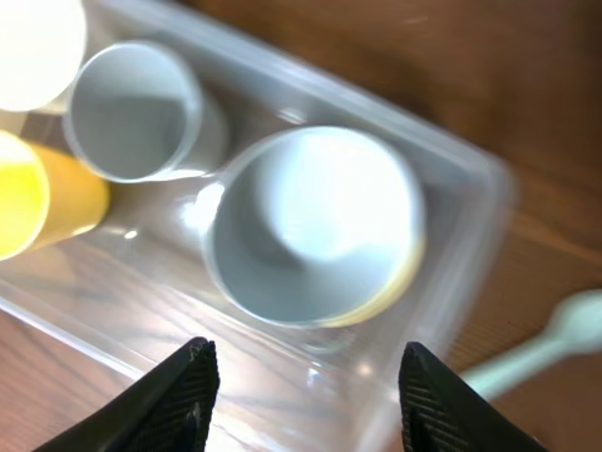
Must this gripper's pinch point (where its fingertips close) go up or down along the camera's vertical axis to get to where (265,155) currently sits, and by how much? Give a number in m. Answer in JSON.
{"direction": "up", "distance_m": 0.076}

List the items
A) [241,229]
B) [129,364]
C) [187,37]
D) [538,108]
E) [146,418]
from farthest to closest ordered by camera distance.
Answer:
[129,364]
[187,37]
[538,108]
[241,229]
[146,418]

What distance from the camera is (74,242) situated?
0.325 metres

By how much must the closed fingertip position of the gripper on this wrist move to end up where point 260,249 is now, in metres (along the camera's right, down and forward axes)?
(-0.027, -0.019, 0.169)

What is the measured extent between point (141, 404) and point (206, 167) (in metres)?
0.233

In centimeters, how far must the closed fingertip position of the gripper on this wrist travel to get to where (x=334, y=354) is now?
22.6

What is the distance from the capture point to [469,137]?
0.942ft

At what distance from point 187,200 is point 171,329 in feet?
0.339

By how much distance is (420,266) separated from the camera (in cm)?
29.8

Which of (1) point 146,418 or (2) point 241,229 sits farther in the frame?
(2) point 241,229

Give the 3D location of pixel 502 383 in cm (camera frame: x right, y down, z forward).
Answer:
(14.8, 11.6, 29.7)

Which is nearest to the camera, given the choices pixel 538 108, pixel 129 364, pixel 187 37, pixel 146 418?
pixel 146 418

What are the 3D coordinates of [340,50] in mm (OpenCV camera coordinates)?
(28, -126, 291)

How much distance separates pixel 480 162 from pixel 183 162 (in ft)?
0.665

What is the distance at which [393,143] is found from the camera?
0.961 ft

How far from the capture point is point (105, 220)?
12.65 inches

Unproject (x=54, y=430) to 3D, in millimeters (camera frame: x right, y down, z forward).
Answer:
(-207, 172, 341)

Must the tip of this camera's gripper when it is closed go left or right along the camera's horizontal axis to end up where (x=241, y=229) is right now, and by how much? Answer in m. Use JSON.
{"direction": "left", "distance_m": 0.037}

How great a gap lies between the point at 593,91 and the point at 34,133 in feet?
1.367

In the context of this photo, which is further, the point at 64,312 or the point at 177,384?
the point at 64,312

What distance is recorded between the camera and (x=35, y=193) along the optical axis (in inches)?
10.48

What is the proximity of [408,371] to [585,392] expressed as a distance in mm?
287

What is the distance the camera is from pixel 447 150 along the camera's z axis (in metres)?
0.289

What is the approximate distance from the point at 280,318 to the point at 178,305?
114 mm

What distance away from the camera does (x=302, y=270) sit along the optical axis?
0.273 meters

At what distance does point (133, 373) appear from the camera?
0.329 meters

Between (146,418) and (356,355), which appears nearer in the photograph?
(146,418)
